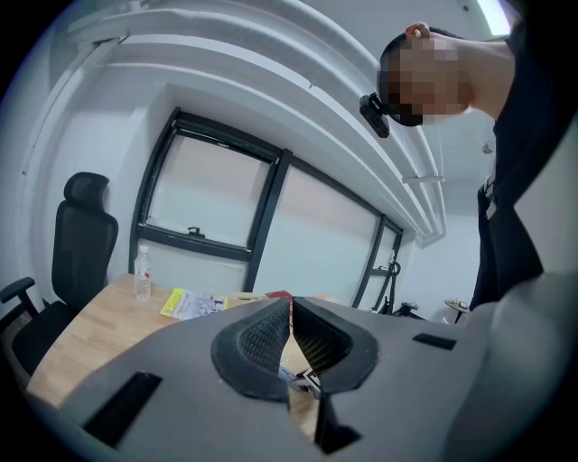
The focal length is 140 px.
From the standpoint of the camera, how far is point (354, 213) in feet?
5.266

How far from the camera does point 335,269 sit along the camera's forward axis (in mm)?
1569

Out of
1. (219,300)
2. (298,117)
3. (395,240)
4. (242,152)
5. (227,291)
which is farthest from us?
(395,240)

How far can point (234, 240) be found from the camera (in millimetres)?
1027

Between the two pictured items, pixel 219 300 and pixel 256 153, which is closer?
pixel 219 300

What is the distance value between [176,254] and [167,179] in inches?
21.64

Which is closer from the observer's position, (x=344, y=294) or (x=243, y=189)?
(x=243, y=189)

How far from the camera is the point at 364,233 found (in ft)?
5.792

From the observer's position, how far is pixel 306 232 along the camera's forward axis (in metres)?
1.304

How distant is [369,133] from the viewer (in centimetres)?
79.7

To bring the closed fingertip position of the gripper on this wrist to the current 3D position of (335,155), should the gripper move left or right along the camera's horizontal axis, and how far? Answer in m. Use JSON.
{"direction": "right", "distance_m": 0.349}

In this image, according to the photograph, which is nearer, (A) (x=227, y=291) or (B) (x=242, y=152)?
(B) (x=242, y=152)

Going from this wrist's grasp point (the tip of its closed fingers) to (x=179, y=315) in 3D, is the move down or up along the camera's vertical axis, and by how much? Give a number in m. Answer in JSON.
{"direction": "down", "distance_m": 0.272}

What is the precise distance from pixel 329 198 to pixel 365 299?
1.904 metres

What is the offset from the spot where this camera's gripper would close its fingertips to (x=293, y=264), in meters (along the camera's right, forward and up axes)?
(0.039, 1.168, -0.277)

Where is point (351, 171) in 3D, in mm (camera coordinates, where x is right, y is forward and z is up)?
(551, 1084, 517)

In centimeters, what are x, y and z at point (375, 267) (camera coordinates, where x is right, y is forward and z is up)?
(143.5, 201.1, -62.1)

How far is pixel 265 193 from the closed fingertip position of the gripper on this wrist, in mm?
1015

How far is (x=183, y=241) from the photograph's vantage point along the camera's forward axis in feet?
2.692

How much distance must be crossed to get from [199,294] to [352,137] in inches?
55.35

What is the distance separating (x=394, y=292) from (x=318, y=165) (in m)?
1.668

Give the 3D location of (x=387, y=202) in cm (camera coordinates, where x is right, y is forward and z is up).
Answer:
(120.2, 143.2, 34.0)

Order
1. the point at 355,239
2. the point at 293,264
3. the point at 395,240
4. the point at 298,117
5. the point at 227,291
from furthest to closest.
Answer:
the point at 395,240 > the point at 355,239 > the point at 293,264 > the point at 227,291 > the point at 298,117

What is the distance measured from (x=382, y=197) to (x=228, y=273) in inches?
68.92

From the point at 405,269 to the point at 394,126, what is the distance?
8.527ft

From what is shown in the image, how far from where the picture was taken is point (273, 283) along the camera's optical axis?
119.9 cm

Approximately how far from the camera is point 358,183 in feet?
4.111
